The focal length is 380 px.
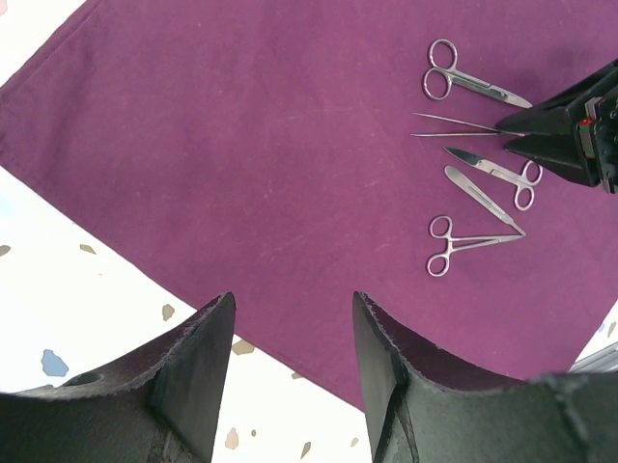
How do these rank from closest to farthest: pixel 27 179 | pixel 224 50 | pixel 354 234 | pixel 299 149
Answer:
pixel 27 179
pixel 224 50
pixel 299 149
pixel 354 234

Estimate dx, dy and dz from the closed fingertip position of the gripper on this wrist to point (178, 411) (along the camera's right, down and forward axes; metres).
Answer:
(-0.022, 0.014, -0.066)

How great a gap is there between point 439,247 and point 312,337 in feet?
0.473

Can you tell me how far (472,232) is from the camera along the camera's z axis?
36.3 centimetres

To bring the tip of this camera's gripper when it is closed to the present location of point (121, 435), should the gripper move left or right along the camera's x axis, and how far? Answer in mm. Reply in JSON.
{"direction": "left", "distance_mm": 22}

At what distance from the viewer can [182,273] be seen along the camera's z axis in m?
0.255

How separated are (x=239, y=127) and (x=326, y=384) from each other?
222 millimetres

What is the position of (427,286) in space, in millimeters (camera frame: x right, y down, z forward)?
(105, 49, 352)

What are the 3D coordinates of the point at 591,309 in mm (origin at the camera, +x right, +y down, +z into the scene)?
(354, 96, 477)

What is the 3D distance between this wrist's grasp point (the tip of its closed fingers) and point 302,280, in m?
0.148

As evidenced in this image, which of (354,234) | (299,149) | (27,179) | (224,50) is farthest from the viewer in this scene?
(354,234)

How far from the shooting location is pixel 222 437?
29.6 cm

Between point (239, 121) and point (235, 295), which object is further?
point (235, 295)

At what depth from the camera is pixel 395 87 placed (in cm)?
29.6

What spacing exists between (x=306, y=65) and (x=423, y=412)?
25.1cm

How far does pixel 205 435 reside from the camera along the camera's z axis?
0.103 meters

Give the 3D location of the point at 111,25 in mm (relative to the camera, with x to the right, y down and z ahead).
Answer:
(-115, -118, 210)

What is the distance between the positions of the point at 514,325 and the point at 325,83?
33.6 centimetres

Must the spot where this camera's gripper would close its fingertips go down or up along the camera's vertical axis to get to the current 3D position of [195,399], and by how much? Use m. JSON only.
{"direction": "down", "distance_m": 0.017}

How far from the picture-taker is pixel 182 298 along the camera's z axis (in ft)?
0.850

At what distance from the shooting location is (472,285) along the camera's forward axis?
378mm

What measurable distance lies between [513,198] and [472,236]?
0.063 metres

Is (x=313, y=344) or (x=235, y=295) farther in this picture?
(x=313, y=344)

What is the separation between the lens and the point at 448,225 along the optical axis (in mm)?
348

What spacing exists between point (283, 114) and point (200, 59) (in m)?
0.063

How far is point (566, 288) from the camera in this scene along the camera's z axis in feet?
1.465

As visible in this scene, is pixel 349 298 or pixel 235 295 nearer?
pixel 235 295
